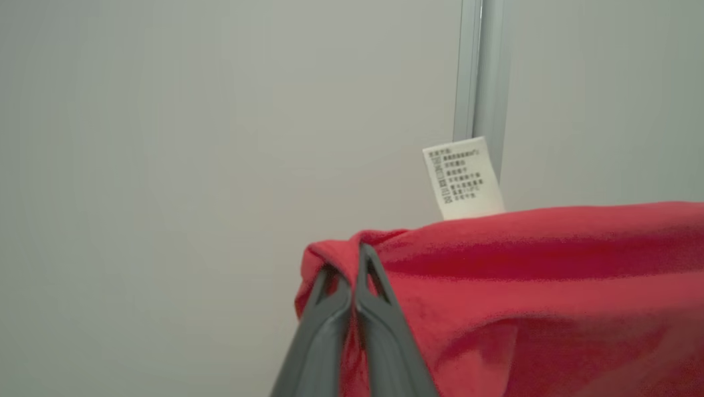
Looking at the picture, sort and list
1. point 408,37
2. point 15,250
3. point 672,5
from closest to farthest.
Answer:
point 15,250, point 408,37, point 672,5

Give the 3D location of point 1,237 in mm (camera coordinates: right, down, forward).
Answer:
(-333, 36, 300)

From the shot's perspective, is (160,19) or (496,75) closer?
(160,19)

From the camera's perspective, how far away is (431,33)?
43.2 centimetres

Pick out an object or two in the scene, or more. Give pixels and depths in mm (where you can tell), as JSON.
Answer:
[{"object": "plain pale grey wall", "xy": [132, 142], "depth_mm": 332}, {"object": "small white printed care label", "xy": [462, 177]}, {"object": "soft red cloth garment", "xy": [565, 295]}, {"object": "slim silver metal post", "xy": [481, 54], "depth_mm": 444}]

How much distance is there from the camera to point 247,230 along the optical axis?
0.367 meters

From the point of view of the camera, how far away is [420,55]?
0.429 meters

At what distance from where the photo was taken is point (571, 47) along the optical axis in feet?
1.492

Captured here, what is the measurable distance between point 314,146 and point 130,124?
18.5 centimetres

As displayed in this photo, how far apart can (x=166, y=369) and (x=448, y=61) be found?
504 millimetres

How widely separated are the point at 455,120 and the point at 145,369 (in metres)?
0.481

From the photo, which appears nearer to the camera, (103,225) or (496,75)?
(103,225)

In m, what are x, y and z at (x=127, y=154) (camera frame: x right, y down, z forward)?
(-0.224, -0.043, 0.331)

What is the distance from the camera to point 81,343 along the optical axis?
32.0 centimetres

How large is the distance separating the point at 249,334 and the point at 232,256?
94 millimetres

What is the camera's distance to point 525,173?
0.474m

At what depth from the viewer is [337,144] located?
0.400m

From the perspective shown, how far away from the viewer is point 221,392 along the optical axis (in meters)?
0.361
